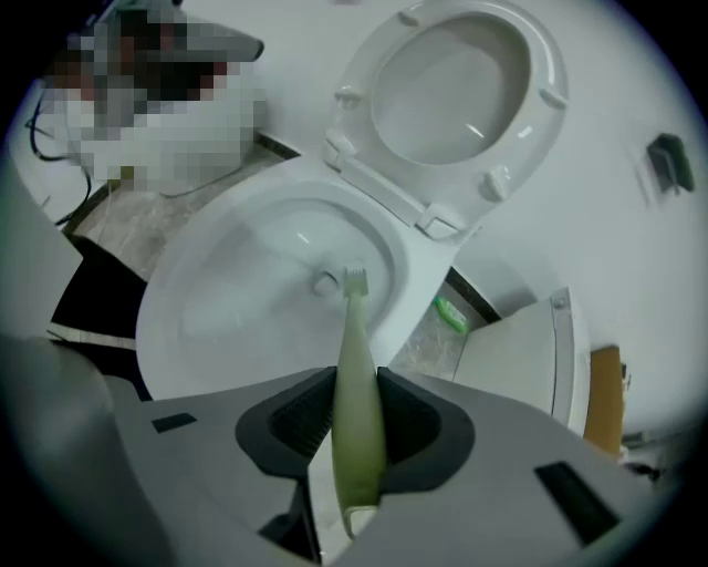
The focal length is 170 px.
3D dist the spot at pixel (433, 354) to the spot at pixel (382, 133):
705 millimetres
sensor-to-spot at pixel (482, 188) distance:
198 millimetres
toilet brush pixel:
(356, 400)
